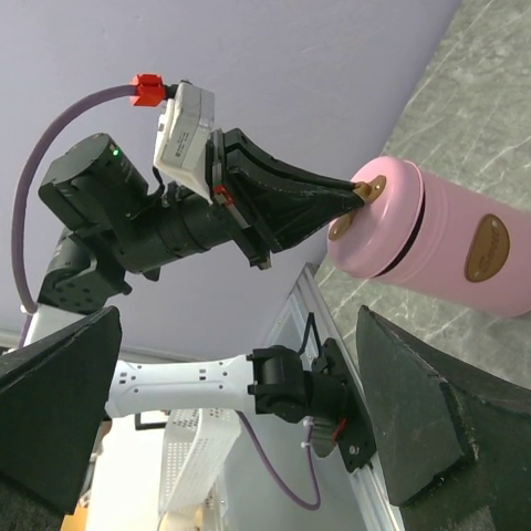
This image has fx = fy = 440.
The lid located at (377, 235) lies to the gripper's right.
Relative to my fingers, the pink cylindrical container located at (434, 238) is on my right.
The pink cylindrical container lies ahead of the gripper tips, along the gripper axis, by 15.2 centimeters.
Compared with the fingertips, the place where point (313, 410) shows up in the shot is lower.
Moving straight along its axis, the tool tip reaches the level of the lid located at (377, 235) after 15.6 centimeters.
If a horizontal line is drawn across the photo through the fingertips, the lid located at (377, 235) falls above it.
